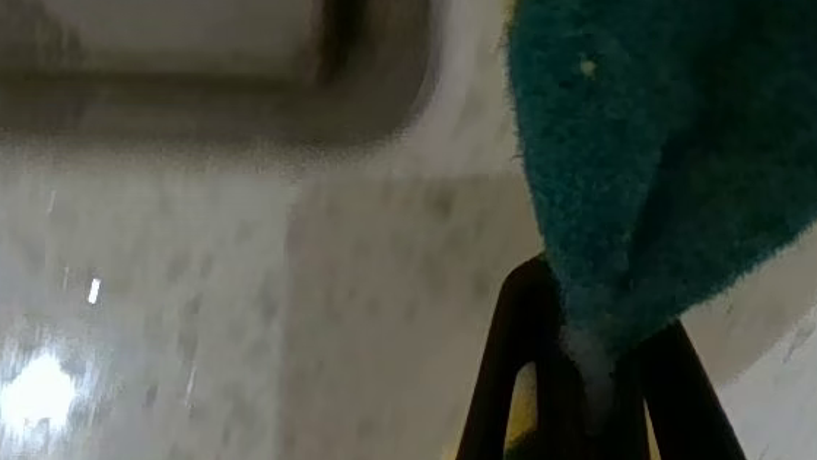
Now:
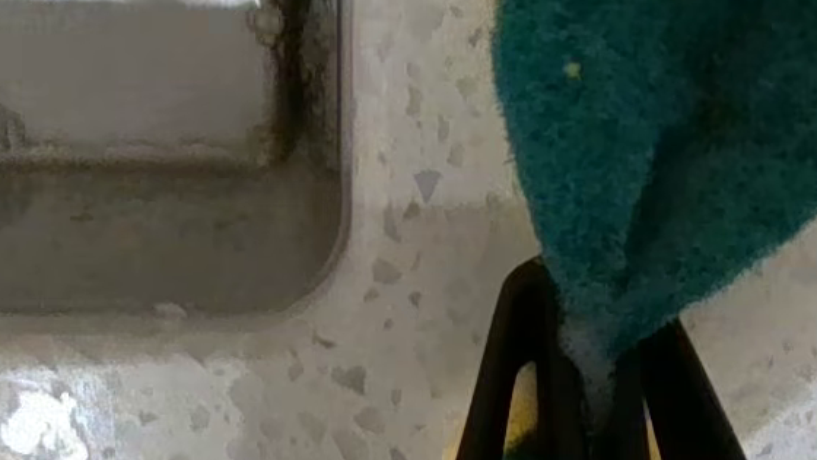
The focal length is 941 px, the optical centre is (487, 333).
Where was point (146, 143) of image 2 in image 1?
[193, 59]
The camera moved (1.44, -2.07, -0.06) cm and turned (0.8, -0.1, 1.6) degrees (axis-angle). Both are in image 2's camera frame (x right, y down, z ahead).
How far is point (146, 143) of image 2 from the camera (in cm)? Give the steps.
Match in image 1: (193, 59)
Lens distortion: small
With the camera's turn undone = (193, 59) rotated by (-0.8, 0.1, -1.6) degrees = (189, 82)
Disparity in y = 82 - 143 = -61 px
Pixels from centre = 82 - 333 = -251 px
Depth = (focal length * move down - pixels from centre * move ahead) / disparity = (941 * (-2.07) - (-251) * (-0.06)) / (-61) = (-1947.87 - 15.06) / (-61) = -1962.93 / (-61) = 32.2 cm
